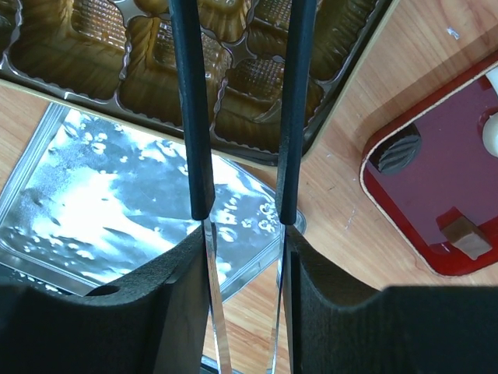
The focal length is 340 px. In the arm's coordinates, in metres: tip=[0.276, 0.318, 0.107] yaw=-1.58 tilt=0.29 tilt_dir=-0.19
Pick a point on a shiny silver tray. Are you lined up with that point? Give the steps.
Shiny silver tray: at (90, 214)
Going straight down, the gripper lands at: (245, 144)
Gap right in the image ≈ -0.115 m
Gap up in the image ≈ -0.055 m
Image right, in the arm's axes = (cos(yaw), sin(yaw)) = (cos(-1.58), sin(-1.58)) = (-0.009, -1.000)
Image up, in the arm's axes = (-sin(yaw), cos(yaw)) = (1.000, -0.009)
Move = gap right × image right + gap up × image up = -0.115 × (-0.009, -1.000) + (-0.055) × (1.000, -0.009) = (-0.054, 0.115) m
Goal = tip + move = (0.276, 0.318) + (-0.054, 0.115) = (0.222, 0.433) m
Length of the move = √((-0.054)² + 0.115²) = 0.127 m
Lined up (within 0.02 m)? 0.127 ≥ 0.02, so no
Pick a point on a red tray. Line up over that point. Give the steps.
Red tray: at (454, 182)
Going straight down, the gripper lands at: (245, 144)
Gap right in the image ≈ 0.152 m
Gap up in the image ≈ -0.035 m
Image right, in the arm's axes = (cos(yaw), sin(yaw)) = (cos(-1.58), sin(-1.58)) = (-0.009, -1.000)
Image up, in the arm's axes = (-sin(yaw), cos(yaw)) = (1.000, -0.009)
Move = gap right × image right + gap up × image up = 0.152 × (-0.009, -1.000) + (-0.035) × (1.000, -0.009) = (-0.036, -0.152) m
Goal = tip + move = (0.276, 0.318) + (-0.036, -0.152) = (0.240, 0.166) m
Length of the move = √((-0.036)² + (-0.152)²) = 0.156 m
Lined up before moving (within 0.02 m)? 0.156 ≥ 0.02, so no
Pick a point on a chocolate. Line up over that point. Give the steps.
Chocolate: at (395, 153)
Going straight down, the gripper lands at: (245, 144)
Gap right in the image ≈ 0.093 m
Gap up in the image ≈ 0.000 m
Image right, in the arm's axes = (cos(yaw), sin(yaw)) = (cos(-1.58), sin(-1.58)) = (-0.009, -1.000)
Image up, in the arm's axes = (-sin(yaw), cos(yaw)) = (1.000, -0.009)
Move = gap right × image right + gap up × image up = 0.093 × (-0.009, -1.000) + 0.000 × (1.000, -0.009) = (-0.001, -0.093) m
Goal = tip + move = (0.276, 0.318) + (-0.001, -0.093) = (0.275, 0.225) m
Length of the move = √((-0.001)² + (-0.093)²) = 0.093 m
Lined up before moving (within 0.02 m)? 0.093 ≥ 0.02, so no
